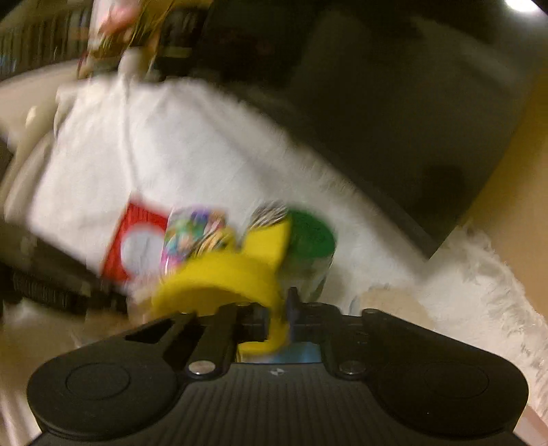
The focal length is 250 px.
From where the camera is, is pixel [250, 131] the more distant one compared to pixel [453, 313]? Yes or no?

Yes.

Depth-wise, pixel [423, 161] or pixel [480, 177]: which comes first?

pixel [480, 177]

nearer the camera? pixel [380, 205] or pixel [301, 117]

pixel [380, 205]

